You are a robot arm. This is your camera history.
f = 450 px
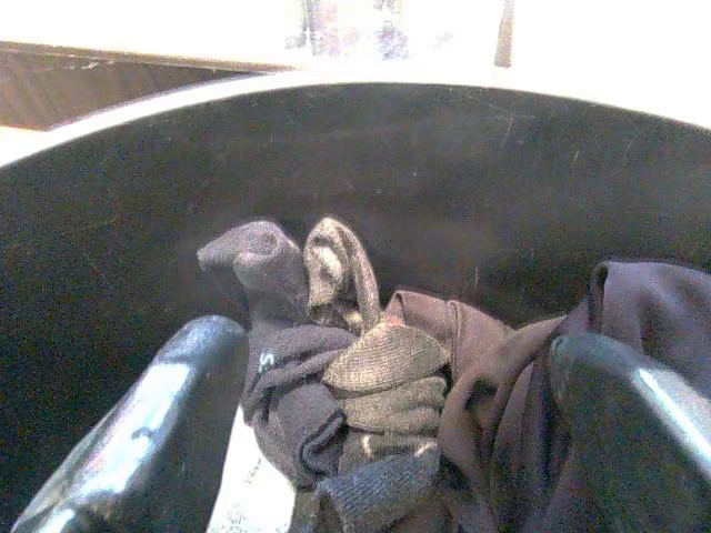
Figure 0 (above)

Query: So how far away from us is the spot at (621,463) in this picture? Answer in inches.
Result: 2.8 inches
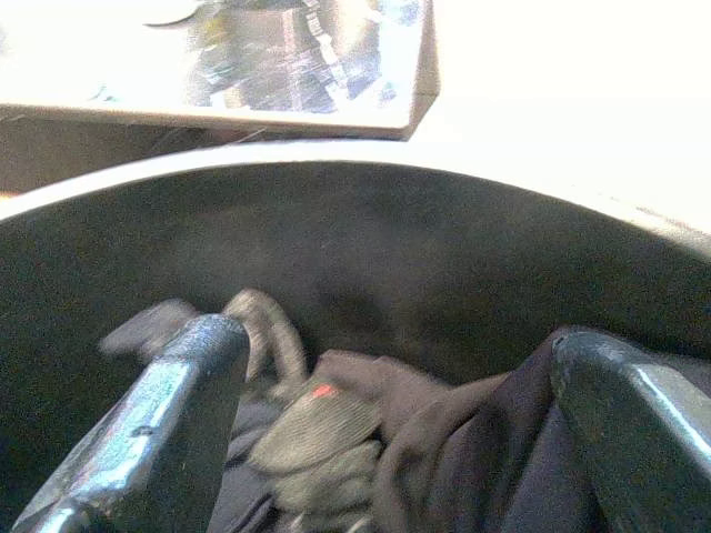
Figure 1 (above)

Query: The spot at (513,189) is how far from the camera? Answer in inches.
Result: 5.1 inches
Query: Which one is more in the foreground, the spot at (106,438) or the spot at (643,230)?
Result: The spot at (106,438)
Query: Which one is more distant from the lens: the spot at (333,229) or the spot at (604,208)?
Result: The spot at (333,229)
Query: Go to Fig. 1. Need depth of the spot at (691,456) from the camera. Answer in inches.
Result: 2.4 inches
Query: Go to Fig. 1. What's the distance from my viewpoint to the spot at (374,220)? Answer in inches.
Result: 6.0 inches
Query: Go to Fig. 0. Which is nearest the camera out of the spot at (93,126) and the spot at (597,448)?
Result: The spot at (597,448)
